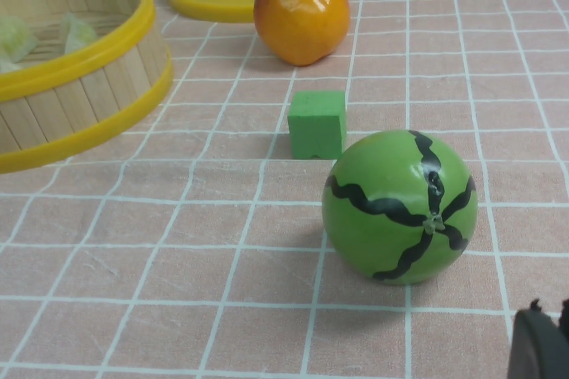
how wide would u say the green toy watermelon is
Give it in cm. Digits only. 7.2
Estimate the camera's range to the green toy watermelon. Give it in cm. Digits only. 22.8
